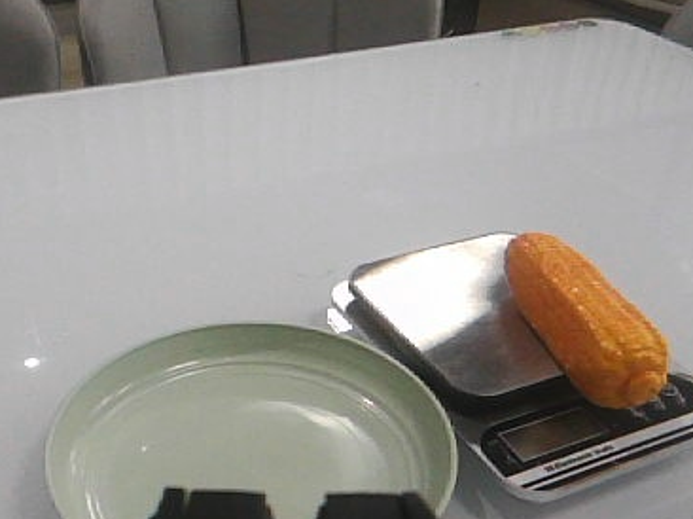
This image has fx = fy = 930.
Input: How wide does the corn measure?
Output: 0.046 metres
Input: Estimate, in the real 3D scene, the distance from the corn at pixel (606, 345) to the scale at pixel (438, 307).
Output: 0.110 metres
Input: Is it the corn or the scale that's closer to the camera?
Output: The corn
